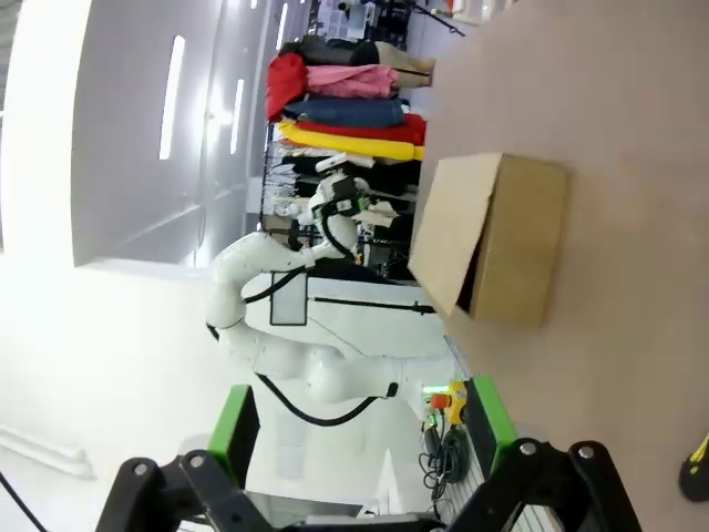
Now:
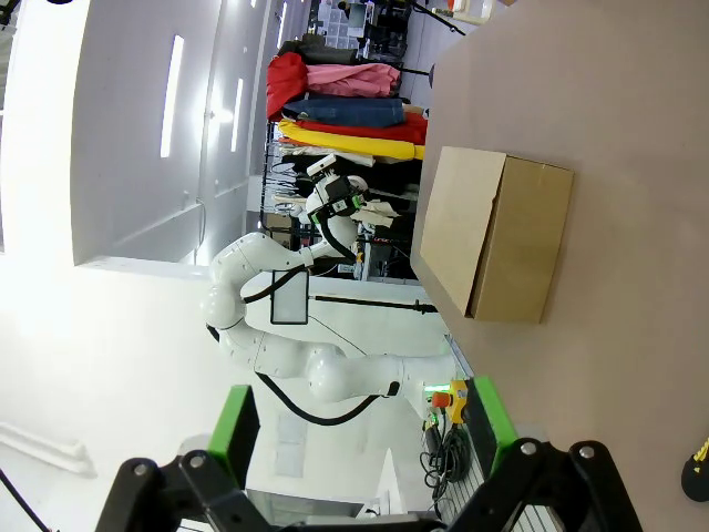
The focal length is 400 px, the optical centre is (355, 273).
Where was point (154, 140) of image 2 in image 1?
[154, 141]
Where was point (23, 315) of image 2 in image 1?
[23, 316]
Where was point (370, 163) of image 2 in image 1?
[370, 164]
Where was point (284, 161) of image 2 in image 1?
[284, 162]
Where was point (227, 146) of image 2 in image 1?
[227, 148]
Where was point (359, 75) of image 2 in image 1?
[359, 77]
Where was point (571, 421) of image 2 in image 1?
[568, 422]
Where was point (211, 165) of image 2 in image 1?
[210, 167]
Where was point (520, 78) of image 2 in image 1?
[517, 78]
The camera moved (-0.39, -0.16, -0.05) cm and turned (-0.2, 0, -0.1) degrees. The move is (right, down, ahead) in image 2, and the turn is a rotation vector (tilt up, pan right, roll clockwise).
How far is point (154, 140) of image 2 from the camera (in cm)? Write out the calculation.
In image 1: (154, 141)
Lens distortion: too large to triangulate
Depth by eye ≈ 285.1 cm
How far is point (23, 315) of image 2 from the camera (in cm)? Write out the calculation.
In image 1: (23, 316)
Lens distortion: too large to triangulate
Depth by eye ≈ 196.9 cm
